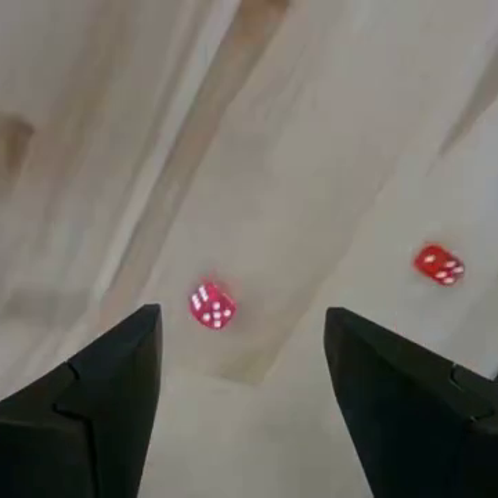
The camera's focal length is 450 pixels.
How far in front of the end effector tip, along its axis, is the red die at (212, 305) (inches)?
2.9 in.

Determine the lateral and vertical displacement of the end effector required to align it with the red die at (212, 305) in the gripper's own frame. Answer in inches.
Left by 0.2 in / down by 1.2 in.

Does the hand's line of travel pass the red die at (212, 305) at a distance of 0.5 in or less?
No.

